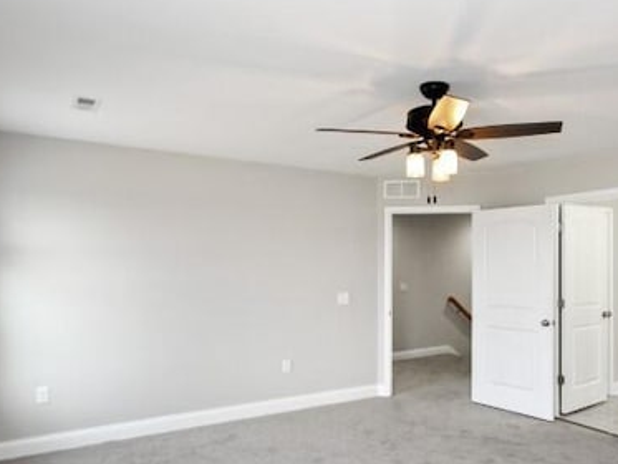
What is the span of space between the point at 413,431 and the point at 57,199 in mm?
3413

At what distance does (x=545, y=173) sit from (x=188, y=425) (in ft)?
13.0

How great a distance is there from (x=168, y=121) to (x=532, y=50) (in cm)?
248

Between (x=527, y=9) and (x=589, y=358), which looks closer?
(x=527, y=9)

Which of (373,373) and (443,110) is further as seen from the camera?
(373,373)

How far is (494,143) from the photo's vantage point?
425 centimetres

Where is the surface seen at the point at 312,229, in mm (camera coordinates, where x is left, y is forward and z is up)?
(-53, 5576, 18)

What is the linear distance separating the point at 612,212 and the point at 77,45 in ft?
16.7

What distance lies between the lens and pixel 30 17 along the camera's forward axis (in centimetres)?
239

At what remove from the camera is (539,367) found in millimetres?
4836

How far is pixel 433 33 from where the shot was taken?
230 centimetres

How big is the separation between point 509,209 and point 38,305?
4140mm

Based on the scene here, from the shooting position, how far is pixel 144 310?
478 cm

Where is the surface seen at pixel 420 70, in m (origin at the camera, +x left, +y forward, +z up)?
(-0.56, 2.72, 0.80)

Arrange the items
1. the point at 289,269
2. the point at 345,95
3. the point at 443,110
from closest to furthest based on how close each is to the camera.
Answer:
the point at 443,110 < the point at 345,95 < the point at 289,269

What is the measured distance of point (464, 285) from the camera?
27.7 ft

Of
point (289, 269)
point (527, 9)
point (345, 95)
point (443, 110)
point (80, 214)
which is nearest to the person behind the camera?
point (527, 9)

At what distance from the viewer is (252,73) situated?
2.91 metres

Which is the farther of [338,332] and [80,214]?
[338,332]

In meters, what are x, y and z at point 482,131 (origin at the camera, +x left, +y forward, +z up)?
(-0.89, 2.74, 0.51)

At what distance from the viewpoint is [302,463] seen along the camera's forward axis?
390 cm

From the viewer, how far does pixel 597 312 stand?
520cm

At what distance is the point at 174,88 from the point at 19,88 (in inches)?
34.4
